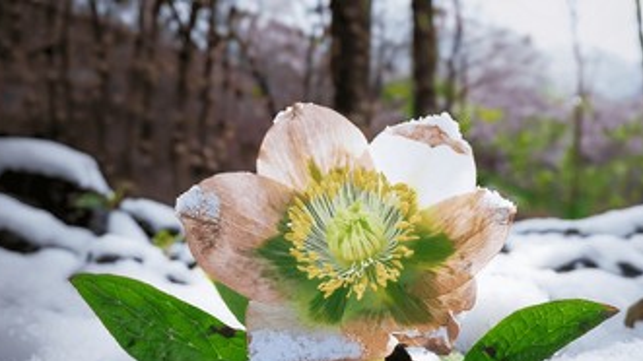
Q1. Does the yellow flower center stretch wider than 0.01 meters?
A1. Yes.

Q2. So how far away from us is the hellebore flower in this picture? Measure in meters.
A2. 0.225 meters from the camera.

